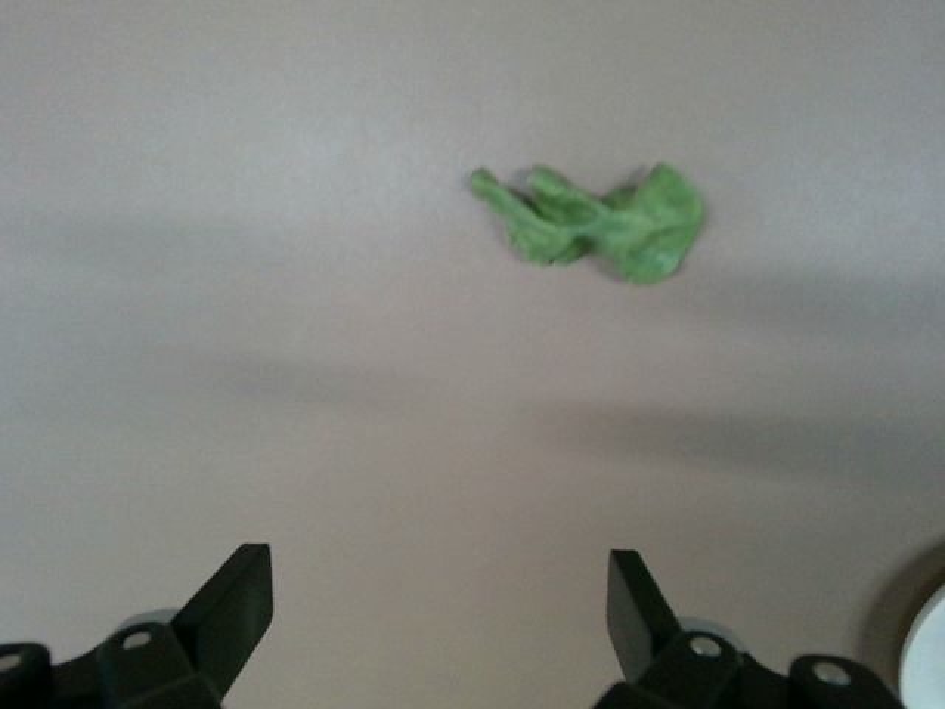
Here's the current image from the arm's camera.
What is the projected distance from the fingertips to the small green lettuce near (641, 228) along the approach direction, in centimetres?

Approximately 16.5 cm.

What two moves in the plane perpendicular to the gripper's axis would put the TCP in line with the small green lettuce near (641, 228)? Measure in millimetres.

The gripper should go 102 mm to the right and 122 mm up.

